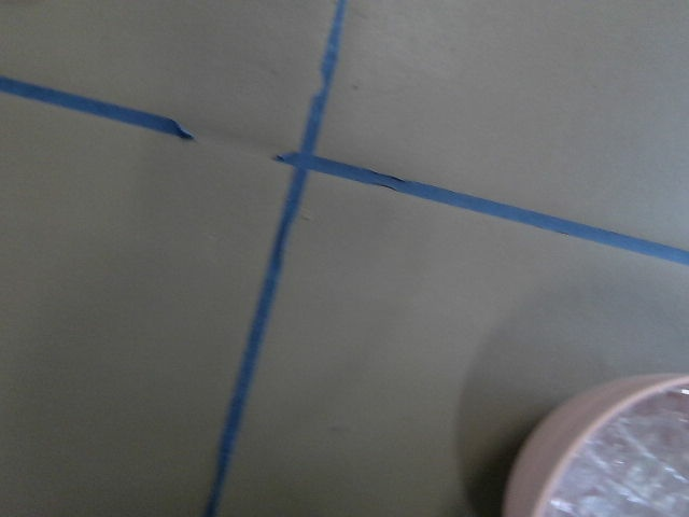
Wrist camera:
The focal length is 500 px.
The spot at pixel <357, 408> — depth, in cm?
Depth: 34.0 centimeters.
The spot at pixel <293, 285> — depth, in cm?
Depth: 33.5 centimeters.
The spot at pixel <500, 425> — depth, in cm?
Depth: 35.1 centimeters.
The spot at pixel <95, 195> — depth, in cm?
Depth: 31.9 centimeters.
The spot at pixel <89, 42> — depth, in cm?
Depth: 31.9 centimeters.
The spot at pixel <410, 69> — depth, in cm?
Depth: 34.3 centimeters.
